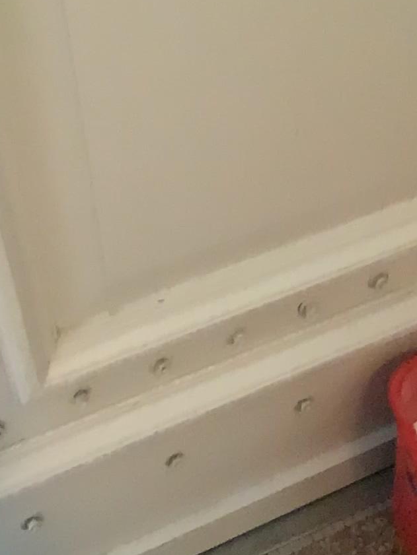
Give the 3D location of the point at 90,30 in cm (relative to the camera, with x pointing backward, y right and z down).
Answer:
(-80, -9, -18)

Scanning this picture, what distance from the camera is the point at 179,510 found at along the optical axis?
1279 millimetres

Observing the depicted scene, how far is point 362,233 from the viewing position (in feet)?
3.60

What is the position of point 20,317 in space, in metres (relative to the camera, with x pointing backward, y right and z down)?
(-0.94, -0.17, 0.04)

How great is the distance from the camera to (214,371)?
1.13 metres

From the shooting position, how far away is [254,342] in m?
1.14

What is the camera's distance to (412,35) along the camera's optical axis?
0.95 meters

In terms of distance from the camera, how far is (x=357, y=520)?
1379 mm

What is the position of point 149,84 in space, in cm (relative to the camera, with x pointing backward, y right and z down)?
(-86, -5, -15)

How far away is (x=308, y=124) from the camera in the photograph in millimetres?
970

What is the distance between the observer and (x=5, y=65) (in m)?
0.80

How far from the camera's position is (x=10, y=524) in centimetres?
114
